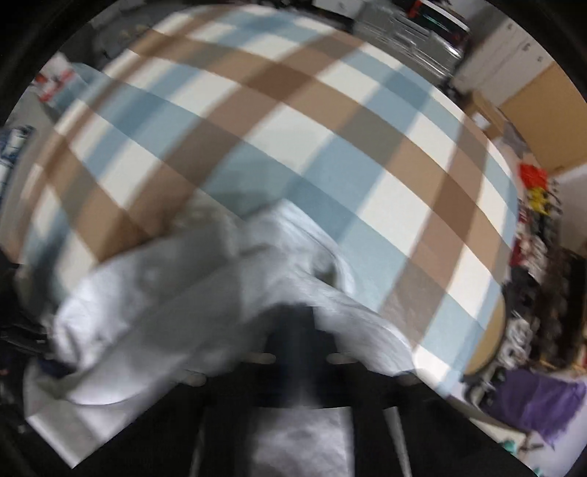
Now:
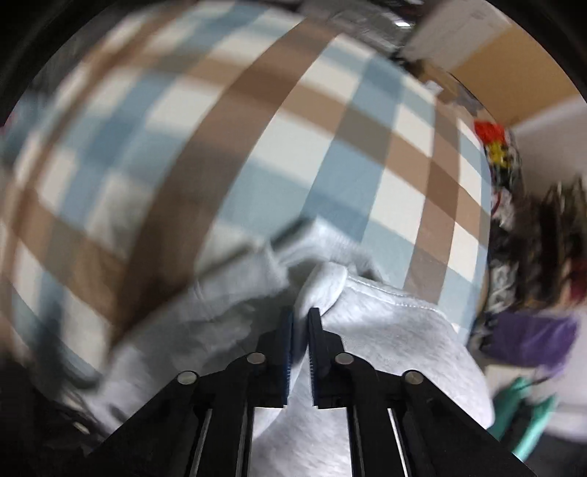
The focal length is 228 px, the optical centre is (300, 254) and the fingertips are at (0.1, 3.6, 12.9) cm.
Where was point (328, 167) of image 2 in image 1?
[323, 160]
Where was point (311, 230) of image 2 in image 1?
[273, 211]
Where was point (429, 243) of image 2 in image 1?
[427, 261]
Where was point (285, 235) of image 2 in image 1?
[251, 212]
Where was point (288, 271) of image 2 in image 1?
[239, 245]
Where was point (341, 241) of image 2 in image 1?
[306, 229]
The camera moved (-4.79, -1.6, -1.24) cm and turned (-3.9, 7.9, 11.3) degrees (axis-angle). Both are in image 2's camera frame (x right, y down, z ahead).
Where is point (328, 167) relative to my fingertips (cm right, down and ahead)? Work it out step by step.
Same point in image 1: (323, 160)
Lens distortion: small
With the camera's turn undone = (323, 160) rotated by (3.9, -7.9, -11.3) degrees = (271, 142)
Disparity in x = 271 - 328 = -57 px
Pixels from centre = 271 - 300 = -29 px
Depth = (focal length * move right - pixels from centre * move ahead) / disparity = (228 * (-4.79) - (-29) * (-1.24)) / (-57) = (-1092.12 - 35.96) / (-57) = -1128.08 / (-57) = 19.8 cm
Right of the camera ~ 2.6 cm
Down from the camera ~ -8.0 cm
From the fingertips = (right, down, depth) - fingertips = (2.6, -8.0, 19.8) - (0.1, 3.6, 12.9) = (2.5, -11.6, 6.9) cm
Between the fingers? no
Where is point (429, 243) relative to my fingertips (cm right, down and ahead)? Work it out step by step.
Same point in image 1: (427, 261)
Lens distortion: too large to triangulate
Estimated depth ~ 21.2 cm
Right of the camera ~ 13.6 cm
Down from the camera ~ -1.2 cm
From the fingertips = (right, down, depth) - fingertips = (13.6, -1.2, 21.2) - (0.1, 3.6, 12.9) = (13.5, -4.8, 8.3) cm
Between the fingers? no
